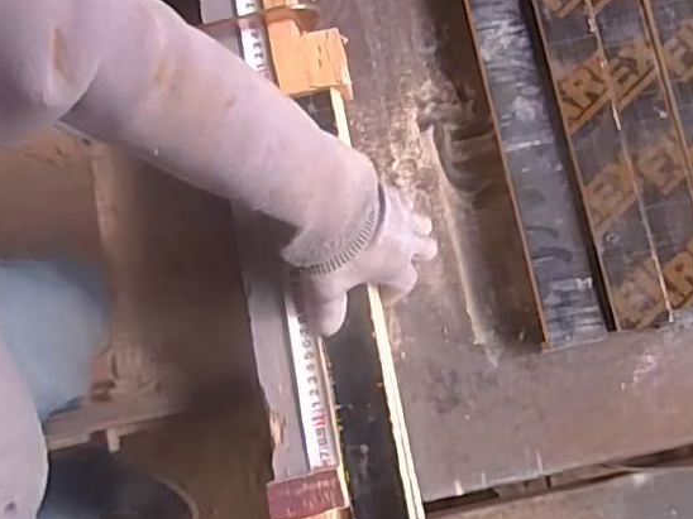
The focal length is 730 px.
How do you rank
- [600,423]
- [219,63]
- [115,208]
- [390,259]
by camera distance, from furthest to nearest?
[115,208] → [600,423] → [390,259] → [219,63]

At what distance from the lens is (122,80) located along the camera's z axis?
39.5 cm

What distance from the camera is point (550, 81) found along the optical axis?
630mm

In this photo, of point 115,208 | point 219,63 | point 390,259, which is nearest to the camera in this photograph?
point 219,63

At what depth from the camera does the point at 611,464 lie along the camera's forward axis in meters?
0.647

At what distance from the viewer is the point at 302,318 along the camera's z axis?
0.627 metres

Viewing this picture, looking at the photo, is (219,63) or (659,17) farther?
(659,17)

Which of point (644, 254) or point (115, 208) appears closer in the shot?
point (644, 254)

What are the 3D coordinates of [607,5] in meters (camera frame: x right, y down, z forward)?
(0.237, -0.230, 0.621)

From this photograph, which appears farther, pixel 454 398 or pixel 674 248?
pixel 454 398

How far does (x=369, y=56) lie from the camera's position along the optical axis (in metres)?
0.707

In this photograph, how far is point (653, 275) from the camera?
1.945ft

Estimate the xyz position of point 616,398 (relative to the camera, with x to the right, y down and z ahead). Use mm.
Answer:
(242, 124, 642)

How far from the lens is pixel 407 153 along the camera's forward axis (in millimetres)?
688

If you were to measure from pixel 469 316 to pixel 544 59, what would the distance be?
24.4 centimetres

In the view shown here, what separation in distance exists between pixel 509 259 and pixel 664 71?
0.720 feet

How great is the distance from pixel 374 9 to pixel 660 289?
0.381 metres

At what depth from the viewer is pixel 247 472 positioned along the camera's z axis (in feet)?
4.616

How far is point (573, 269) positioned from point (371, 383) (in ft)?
0.648

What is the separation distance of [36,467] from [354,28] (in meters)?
0.461

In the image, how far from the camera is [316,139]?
1.632 ft

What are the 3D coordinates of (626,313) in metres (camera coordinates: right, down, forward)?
(0.235, 0.045, 0.594)

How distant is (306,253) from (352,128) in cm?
20.7
